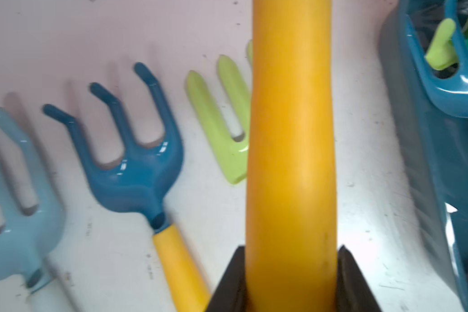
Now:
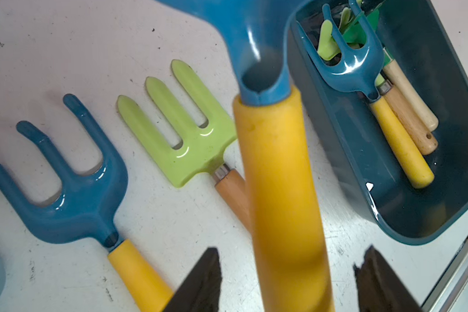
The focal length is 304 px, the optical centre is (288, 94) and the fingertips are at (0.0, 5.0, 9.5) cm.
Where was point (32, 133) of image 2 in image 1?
[103, 95]
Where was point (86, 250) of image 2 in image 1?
[135, 223]
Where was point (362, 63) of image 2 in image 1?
out of view
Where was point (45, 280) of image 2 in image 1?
[98, 239]
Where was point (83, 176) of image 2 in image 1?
[144, 147]
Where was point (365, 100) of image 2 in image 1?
out of view
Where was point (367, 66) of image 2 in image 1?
out of view
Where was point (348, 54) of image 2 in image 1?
out of view
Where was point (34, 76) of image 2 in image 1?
[116, 36]
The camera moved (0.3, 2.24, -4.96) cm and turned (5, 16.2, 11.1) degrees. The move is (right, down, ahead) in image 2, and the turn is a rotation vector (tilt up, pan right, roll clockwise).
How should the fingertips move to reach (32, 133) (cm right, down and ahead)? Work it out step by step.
Match in image 1: (103, 95)
Lens distortion: small
With the camera's turn undone = (103, 95) rotated by (-5, -16.2, -11.1) degrees = (-39, 181)
Disparity in x = -39 - 32 = -71 px
Pixels from centre = -39 - 288 = -327 px
Depth = (focal length · move right - pixels from centre · move ahead) / disparity = (304 · 0.3 - (-327) · (-4.96)) / (-71) = (91.2 - 1621.92) / (-71) = -1530.72 / (-71) = 21.6 cm
Right of the camera ≈ -18.3 cm
Down from the camera ≈ 2.6 cm
From the fingertips = (right, down, depth) - fingertips = (-18.3, 2.6, 21.6) - (0.0, 5.0, 9.5) = (-18.3, -2.4, 12.1) cm
Is that point where the fingertips would close? no
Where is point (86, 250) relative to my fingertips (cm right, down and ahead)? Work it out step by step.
Match in image 1: (135, 223)
Lens distortion: small
With the camera's turn undone = (135, 223) rotated by (-5, -16.2, -11.1) degrees = (35, 332)
Disparity in y = 332 - 250 = 82 px
Pixels from centre = 332 - 94 = 238 px
Depth = (focal length · move down - pixels from centre · move ahead) / disparity = (304 · 2.24 - 238 · (-4.96)) / 82 = (680.96 - (-1180.48)) / 82 = 1861.44 / 82 = 22.7 cm
Right of the camera ≈ -15.2 cm
Down from the camera ≈ 11.0 cm
From the fingertips = (right, down, depth) - fingertips = (-15.2, 11.0, 22.7) - (0.0, 5.0, 9.5) = (-15.2, 6.0, 13.2) cm
Is that point where the fingertips would close? no
